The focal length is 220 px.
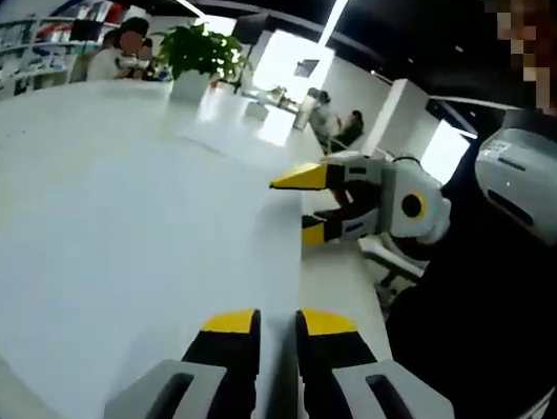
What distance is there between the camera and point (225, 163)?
0.328 meters

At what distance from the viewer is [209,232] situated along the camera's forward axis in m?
0.179

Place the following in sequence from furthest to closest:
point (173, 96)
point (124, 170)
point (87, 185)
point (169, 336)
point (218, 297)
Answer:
point (173, 96) > point (124, 170) > point (87, 185) > point (218, 297) > point (169, 336)

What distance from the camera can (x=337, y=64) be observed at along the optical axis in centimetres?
483.8

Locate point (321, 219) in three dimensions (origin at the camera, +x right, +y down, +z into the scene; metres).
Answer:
(0.039, 0.009, 0.201)

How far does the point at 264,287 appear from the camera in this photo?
0.148m

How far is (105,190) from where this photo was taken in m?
0.166

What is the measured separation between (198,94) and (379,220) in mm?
775

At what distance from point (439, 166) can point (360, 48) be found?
11.492 feet

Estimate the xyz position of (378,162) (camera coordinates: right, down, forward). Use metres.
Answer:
(0.104, -0.049, 0.211)

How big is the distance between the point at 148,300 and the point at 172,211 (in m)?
0.093

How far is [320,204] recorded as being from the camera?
35.0 cm

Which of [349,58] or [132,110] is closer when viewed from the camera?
[132,110]

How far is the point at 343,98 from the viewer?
204.77 inches

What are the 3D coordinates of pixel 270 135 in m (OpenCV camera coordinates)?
(-0.024, -0.233, 0.675)

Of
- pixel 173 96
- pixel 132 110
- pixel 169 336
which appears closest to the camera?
pixel 169 336

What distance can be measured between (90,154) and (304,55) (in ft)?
19.473

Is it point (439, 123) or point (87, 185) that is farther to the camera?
point (439, 123)

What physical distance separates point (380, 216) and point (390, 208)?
0.017 metres

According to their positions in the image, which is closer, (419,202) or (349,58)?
(419,202)

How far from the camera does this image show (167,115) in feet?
1.569

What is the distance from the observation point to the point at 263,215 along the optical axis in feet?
0.767

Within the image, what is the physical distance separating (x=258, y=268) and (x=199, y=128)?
1.329ft
